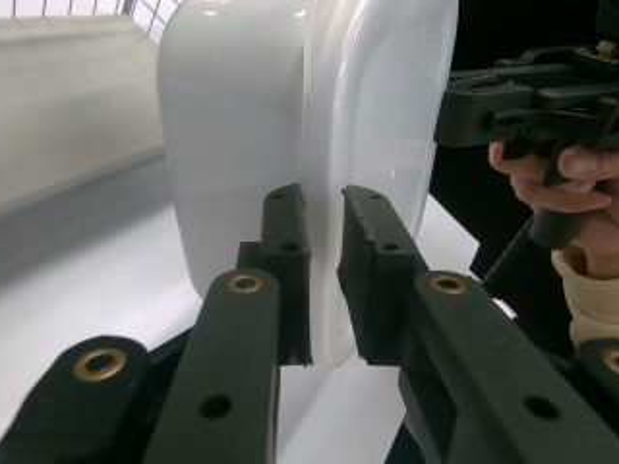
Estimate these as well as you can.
[request] Is the white container at pixel x=310, y=145 more than 7cm from where the picture was taken?
[reply] yes
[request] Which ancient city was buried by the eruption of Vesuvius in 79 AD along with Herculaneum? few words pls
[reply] Pompeii
[request] How far is the spot at x=289, y=232 from where the picture was taken (cm)? Reply in plain English.
[reply] The distance between the camera and the spot at x=289, y=232 comes out to 9.2cm.
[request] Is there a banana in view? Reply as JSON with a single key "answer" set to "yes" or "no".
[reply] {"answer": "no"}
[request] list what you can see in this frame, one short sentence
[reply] A glossy white rounded object between black gripper jaws, a white surface, an off-white flat-topped object, some wire grid, and a hand holding another black gripper.
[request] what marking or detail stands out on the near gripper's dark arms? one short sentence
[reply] They have round holes, some of them lined with brass-coloured rings.
